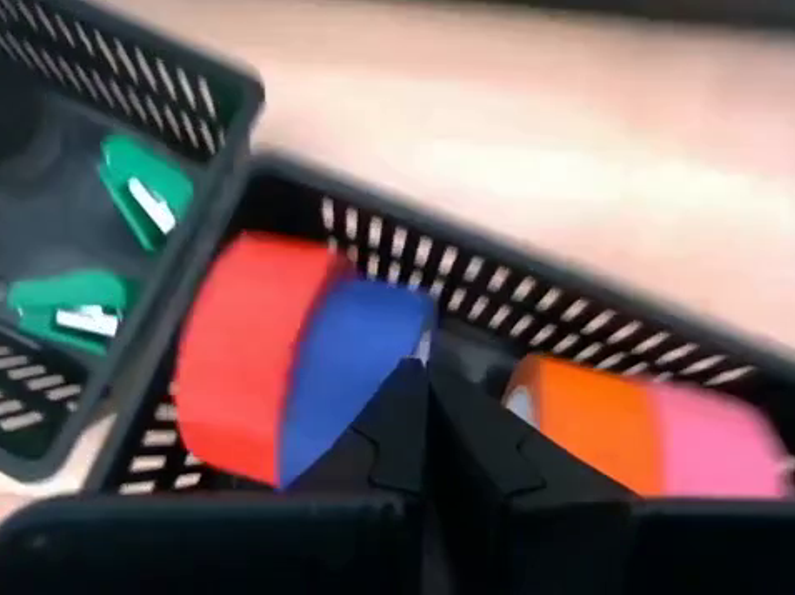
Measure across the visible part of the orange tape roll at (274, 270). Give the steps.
True size ≈ 5.6 cm
Edge pixels: (211, 463), (286, 239)
Size in pixels = √((286 − 211)² + (463 − 239)²) = 236 px
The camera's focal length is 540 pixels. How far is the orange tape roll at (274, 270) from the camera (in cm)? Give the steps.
Depth = focal length × true size / size in pixels = 540 × 5.6 / 236 = 12.8 cm
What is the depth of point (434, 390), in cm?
9.0
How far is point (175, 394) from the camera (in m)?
0.121
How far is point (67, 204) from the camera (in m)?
0.188
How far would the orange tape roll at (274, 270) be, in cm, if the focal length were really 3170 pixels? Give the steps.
Depth = focal length × true size / size in pixels = 3170 × 5.6 / 236 = 75.2 cm
